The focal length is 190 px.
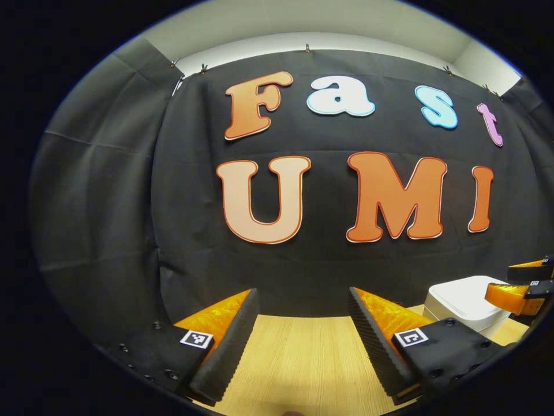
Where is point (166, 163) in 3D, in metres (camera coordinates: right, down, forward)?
(-0.378, -0.166, 0.521)

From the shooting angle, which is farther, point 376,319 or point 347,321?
point 347,321

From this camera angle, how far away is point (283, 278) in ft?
1.98

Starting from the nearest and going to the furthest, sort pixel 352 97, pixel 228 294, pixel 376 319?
pixel 376 319
pixel 352 97
pixel 228 294

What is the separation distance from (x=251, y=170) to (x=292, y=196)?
167 millimetres

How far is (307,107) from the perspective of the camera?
544mm

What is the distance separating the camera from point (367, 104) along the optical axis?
0.49 m

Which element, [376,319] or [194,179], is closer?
[376,319]

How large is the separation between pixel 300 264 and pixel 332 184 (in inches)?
12.52

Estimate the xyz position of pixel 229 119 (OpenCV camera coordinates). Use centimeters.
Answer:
(-18.9, -37.6, 60.7)

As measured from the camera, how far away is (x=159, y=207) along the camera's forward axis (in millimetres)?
505

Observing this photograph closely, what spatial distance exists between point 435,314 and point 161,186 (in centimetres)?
83.9

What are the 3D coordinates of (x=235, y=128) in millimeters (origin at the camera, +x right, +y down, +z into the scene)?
(-158, -325, 599)

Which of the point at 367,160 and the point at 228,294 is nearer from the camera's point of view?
the point at 367,160

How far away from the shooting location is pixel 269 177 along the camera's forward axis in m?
0.58

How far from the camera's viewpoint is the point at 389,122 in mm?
480

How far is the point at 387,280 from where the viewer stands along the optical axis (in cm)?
52.8

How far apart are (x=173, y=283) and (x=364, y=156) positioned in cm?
79.0

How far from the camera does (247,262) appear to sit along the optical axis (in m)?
0.62

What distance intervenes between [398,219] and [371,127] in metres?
0.36

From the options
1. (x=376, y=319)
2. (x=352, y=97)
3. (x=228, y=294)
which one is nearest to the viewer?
(x=376, y=319)

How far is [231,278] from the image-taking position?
642mm

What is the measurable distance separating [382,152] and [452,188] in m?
0.33
